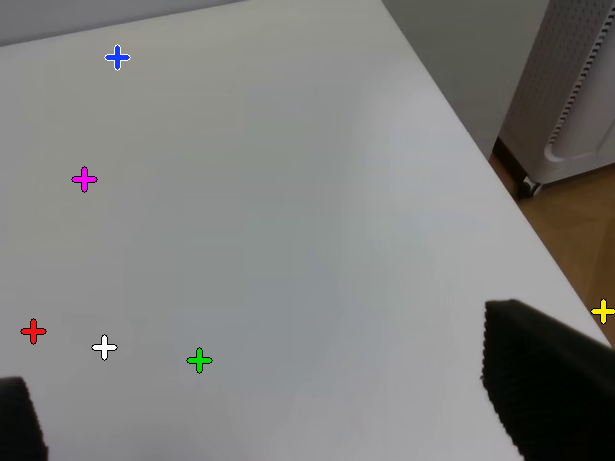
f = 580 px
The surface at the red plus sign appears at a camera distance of 34cm.
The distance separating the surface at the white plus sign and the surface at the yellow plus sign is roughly 115cm.
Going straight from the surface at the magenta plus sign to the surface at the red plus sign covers 13cm.
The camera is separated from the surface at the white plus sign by 33cm.
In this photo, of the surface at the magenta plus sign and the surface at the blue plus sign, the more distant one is the surface at the blue plus sign.
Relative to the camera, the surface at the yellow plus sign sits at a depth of 122cm.
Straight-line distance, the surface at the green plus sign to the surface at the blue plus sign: 32cm.
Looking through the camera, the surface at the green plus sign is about 32cm away.
